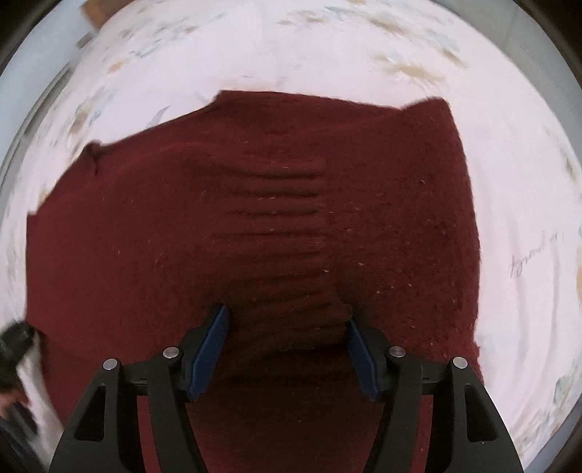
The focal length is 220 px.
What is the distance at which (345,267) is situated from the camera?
11.3cm

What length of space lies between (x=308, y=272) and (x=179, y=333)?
0.280 feet

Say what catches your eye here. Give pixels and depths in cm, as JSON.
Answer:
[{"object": "sweater", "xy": [254, 218], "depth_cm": 12.5}]

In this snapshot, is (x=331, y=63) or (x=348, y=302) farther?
(x=331, y=63)

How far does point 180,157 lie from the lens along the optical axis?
0.453 feet

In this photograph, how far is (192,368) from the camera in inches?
2.64

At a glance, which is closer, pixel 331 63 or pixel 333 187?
pixel 333 187

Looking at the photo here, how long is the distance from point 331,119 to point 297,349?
145mm

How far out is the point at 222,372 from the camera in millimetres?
109

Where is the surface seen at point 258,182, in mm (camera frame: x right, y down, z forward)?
(-17, -39, 128)

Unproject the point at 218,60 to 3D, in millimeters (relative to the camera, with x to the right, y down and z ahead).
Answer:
(-82, -223, 188)

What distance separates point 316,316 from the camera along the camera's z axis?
0.109 meters

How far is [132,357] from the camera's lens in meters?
0.117

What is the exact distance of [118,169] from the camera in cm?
15.5

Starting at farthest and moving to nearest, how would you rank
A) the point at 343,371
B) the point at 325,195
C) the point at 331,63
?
1. the point at 331,63
2. the point at 325,195
3. the point at 343,371

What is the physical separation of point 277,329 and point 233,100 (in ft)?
0.547

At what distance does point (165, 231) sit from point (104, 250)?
71 mm

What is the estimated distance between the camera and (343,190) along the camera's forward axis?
4.81 inches
